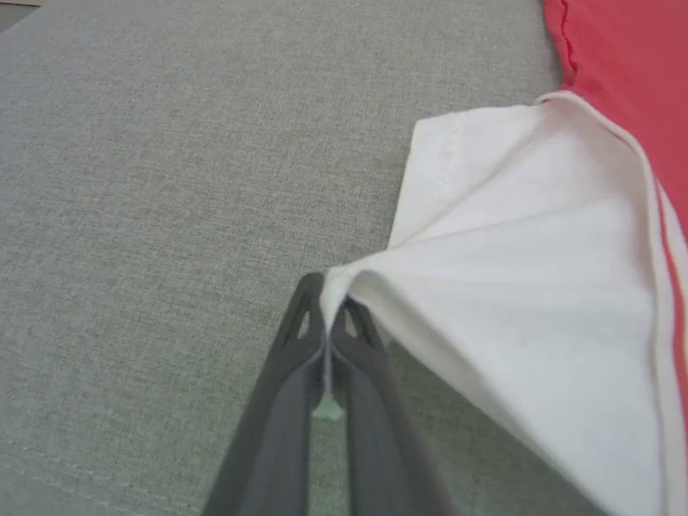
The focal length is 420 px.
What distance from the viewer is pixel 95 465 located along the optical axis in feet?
0.365

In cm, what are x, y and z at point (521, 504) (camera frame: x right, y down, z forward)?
(4.7, 6.5, 11.1)

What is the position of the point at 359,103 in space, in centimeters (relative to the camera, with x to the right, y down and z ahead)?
(0.7, -7.1, 18.8)

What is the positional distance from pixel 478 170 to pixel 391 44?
0.322ft

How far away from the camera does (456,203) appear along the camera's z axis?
0.150 metres

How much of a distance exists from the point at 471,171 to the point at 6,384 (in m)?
0.179

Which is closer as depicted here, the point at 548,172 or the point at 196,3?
the point at 548,172

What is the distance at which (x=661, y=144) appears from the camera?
17.5cm

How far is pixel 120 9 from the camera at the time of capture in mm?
252

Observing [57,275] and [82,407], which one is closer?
[82,407]

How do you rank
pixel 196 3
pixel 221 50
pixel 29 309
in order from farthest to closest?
pixel 196 3, pixel 221 50, pixel 29 309

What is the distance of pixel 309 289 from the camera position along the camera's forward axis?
0.323 ft

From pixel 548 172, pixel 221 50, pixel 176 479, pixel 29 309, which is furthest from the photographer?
pixel 221 50

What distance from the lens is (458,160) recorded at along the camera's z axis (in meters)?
0.164

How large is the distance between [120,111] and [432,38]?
16.3cm

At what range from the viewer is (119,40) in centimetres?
22.6

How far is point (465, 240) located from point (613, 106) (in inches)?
4.30

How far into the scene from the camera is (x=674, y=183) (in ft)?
0.540

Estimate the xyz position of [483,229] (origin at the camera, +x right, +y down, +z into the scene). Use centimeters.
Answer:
(4.5, -1.0, 13.8)

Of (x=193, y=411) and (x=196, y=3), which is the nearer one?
(x=193, y=411)

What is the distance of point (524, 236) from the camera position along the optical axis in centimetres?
13.9

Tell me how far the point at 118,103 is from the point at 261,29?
0.091 m

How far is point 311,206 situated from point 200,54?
125 mm
